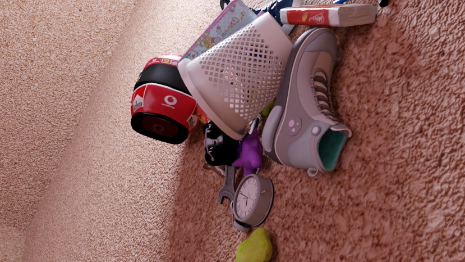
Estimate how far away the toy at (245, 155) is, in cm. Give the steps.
Edges: (258, 134), (243, 173)
Physical size across the view ≈ 8.4 cm
Size in pixels = √((258 − 243)² + (173 − 134)²) = 42 px
Focal length ≈ 510 px
Distance = focal length × physical size / size in pixels = 510 × 8.4 / 42 = 102.0 cm
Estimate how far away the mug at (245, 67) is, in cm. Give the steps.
Edges: (248, 41), (248, 96)
Physical size across the view ≈ 12.8 cm
Size in pixels = 96 − 41 = 55 px
Distance = focal length × physical size / size in pixels = 510 × 12.8 / 55 = 118.7 cm
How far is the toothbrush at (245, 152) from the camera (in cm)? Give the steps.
Edges: (260, 118), (219, 195)
Physical size across the view ≈ 18.6 cm
Size in pixels = √((260 − 219)² + (195 − 118)²) = 87 px
Distance = focal length × physical size / size in pixels = 510 × 18.6 / 87 = 109.0 cm
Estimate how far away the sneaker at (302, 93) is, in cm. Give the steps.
Edges: (330, 29), (281, 164)
Physical size across the view ≈ 24.1 cm
Size in pixels = √((330 − 281)² + (164 − 29)²) = 144 px
Distance = focal length × physical size / size in pixels = 510 × 24.1 / 144 = 85.4 cm
